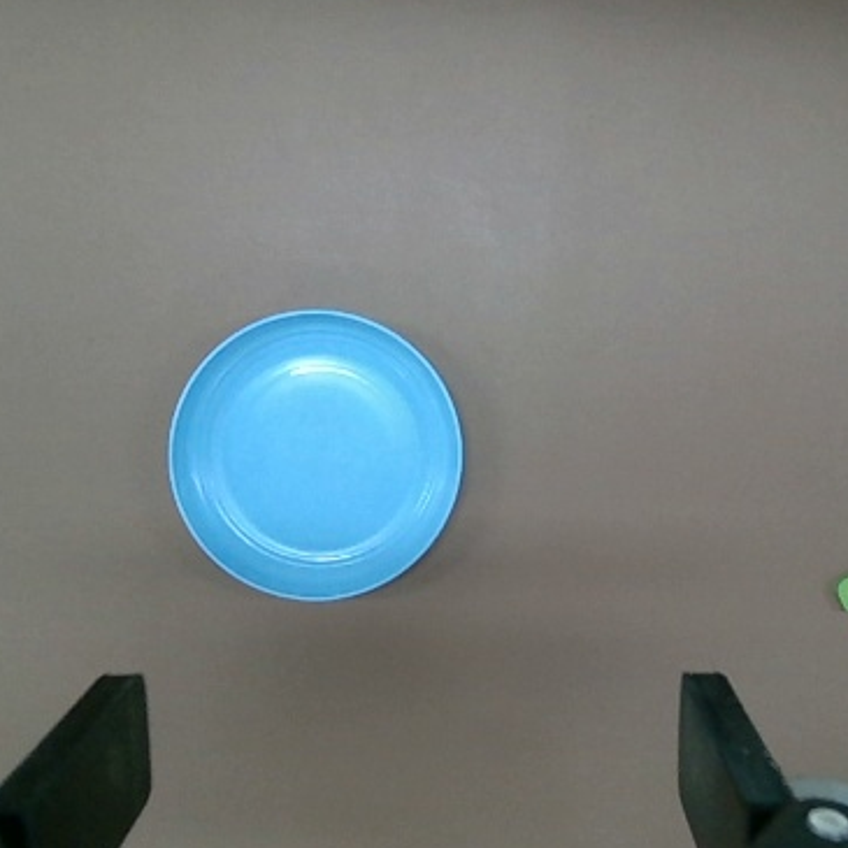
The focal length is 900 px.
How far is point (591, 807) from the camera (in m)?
0.643
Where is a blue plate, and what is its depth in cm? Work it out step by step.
Location: (319, 454)
Endpoints: (168, 455), (463, 455)
Size in the image = 463 - 168 = 295 px
Actual size: about 20.0 cm
Distance = focal length * actual size / size in the image = 900 * 20.0 / 295 = 61.0 cm
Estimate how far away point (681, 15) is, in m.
0.644
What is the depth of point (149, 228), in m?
0.626
